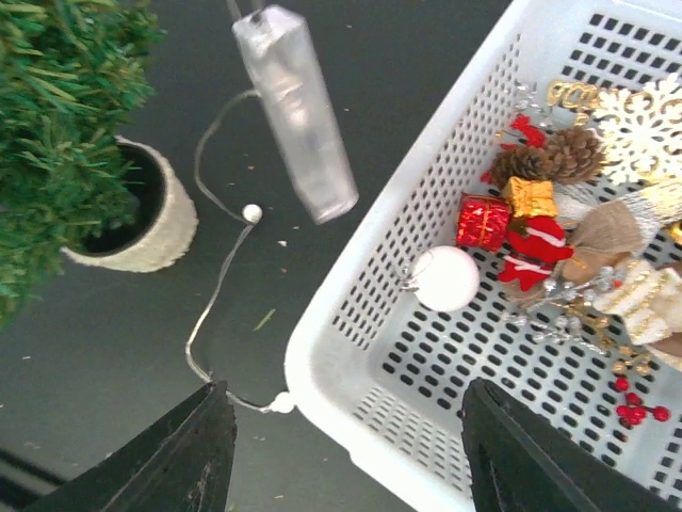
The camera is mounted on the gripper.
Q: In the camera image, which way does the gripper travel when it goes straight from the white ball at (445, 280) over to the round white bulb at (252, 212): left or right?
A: Left.
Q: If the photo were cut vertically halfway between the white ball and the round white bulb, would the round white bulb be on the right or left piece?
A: Left.
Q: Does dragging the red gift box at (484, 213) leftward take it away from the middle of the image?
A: No.
